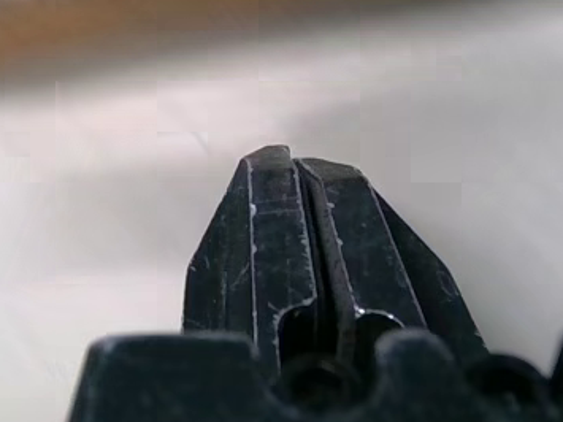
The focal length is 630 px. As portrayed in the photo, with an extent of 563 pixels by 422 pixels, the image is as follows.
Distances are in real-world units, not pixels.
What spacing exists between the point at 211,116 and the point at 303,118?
0.065ft

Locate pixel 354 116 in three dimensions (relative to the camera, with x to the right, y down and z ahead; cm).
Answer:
(1.5, -2.0, 13.1)

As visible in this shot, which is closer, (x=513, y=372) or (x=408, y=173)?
(x=513, y=372)

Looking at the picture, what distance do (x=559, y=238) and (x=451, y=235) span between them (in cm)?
2.0

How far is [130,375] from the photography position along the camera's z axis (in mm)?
55

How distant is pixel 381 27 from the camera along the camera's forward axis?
14.0cm

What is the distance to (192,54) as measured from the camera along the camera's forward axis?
0.140 meters

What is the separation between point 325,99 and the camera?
0.134 metres

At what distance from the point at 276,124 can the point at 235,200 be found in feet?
0.144

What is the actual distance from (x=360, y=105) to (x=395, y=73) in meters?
0.011

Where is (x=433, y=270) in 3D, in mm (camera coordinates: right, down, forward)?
(18, 7, 78)

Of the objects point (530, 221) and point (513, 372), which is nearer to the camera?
point (513, 372)

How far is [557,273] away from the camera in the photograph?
115 millimetres

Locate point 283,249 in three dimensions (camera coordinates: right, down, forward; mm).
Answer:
(0, 4, 72)

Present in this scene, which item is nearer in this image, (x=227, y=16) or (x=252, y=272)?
(x=252, y=272)

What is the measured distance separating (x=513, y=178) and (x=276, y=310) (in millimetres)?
76

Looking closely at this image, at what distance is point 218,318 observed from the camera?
2.73 inches

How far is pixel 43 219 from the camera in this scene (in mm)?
125

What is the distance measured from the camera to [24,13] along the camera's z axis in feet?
0.427

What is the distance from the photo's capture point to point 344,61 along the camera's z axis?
0.451 feet
